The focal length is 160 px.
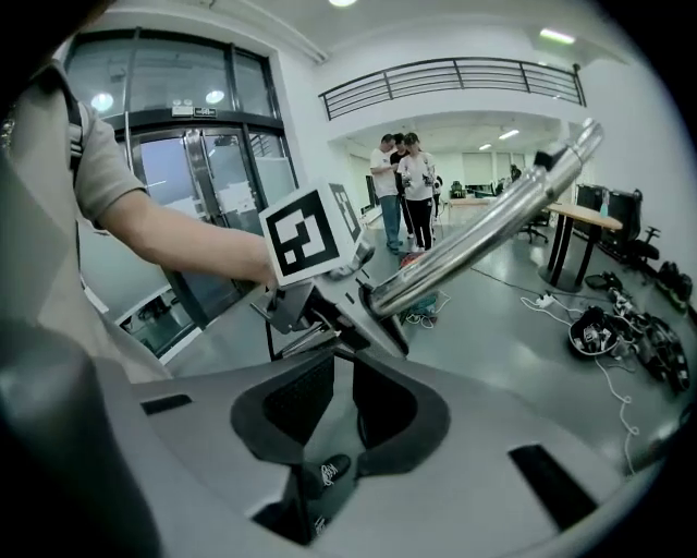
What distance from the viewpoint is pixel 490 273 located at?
1465 mm

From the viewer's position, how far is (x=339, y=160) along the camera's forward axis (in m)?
3.921

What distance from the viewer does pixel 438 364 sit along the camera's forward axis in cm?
85.3

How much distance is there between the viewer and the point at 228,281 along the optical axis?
203.6 centimetres

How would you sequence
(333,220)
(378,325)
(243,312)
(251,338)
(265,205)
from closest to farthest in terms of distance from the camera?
(333,220) → (378,325) → (251,338) → (243,312) → (265,205)

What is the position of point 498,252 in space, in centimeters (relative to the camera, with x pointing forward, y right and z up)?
(177.5, 210.0, 28.6)

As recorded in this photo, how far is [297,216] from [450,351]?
1195mm

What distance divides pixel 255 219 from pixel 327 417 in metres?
2.649

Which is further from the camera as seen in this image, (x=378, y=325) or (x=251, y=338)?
(x=251, y=338)

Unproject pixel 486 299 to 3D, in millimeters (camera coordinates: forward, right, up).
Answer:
(1179, 1237, -227)

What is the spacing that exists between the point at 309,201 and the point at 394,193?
2629mm

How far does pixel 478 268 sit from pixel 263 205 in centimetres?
315.0

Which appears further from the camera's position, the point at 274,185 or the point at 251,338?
the point at 274,185

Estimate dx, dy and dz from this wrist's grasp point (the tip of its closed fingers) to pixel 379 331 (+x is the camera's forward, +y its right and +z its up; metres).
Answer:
(0.046, 0.040, -0.003)

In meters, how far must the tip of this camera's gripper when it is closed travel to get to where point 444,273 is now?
0.111

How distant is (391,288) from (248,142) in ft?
10.347

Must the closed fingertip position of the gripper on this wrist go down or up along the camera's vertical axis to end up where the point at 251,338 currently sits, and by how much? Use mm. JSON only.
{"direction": "down", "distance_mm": 578}

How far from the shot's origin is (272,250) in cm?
12.9

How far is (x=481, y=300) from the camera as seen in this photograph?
1.189 metres

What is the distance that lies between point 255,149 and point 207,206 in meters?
1.366

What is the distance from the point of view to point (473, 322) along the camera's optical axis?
1.036 metres

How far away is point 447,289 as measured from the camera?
1448mm

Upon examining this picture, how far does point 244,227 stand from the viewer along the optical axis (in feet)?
7.196

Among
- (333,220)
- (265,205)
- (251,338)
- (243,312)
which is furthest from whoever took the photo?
(265,205)

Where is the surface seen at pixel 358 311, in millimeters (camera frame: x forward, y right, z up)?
(146, 13, -34)

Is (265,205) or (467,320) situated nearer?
(467,320)

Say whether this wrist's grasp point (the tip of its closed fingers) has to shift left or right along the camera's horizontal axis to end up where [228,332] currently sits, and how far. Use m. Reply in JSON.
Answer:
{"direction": "left", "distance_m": 1.272}
